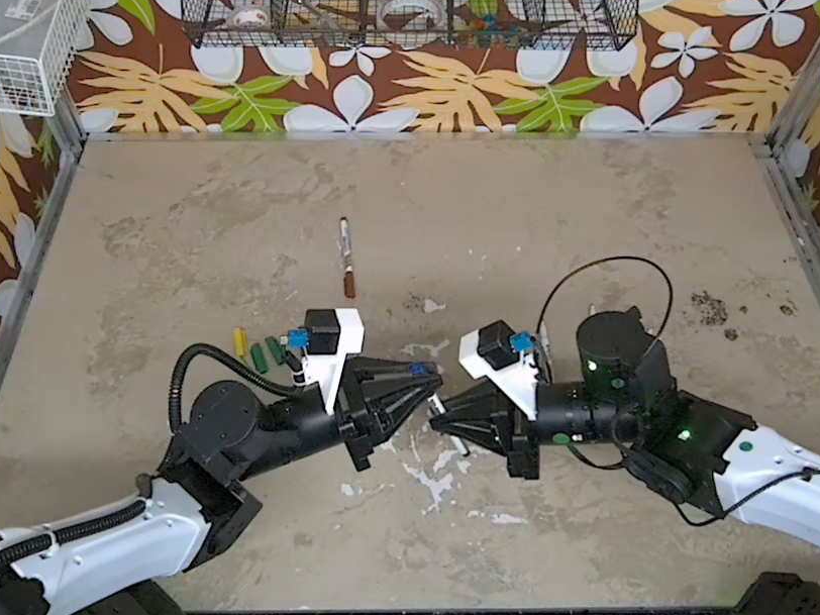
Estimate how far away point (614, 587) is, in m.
0.808
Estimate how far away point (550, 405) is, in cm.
67.0
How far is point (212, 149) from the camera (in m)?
1.239
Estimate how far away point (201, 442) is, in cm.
59.2
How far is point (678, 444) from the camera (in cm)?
60.0
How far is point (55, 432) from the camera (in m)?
0.899
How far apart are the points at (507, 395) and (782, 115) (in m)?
0.855
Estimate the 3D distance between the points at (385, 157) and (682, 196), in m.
0.473
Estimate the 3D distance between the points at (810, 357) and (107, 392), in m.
0.921
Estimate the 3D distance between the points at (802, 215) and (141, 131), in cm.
109.7
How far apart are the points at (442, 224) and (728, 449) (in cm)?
58.8
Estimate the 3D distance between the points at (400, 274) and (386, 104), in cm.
31.9
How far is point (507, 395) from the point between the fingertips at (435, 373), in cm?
7.7
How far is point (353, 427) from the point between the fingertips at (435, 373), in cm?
10.4
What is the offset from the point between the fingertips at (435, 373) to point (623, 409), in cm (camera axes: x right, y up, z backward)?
15.2, -1.2, 8.3
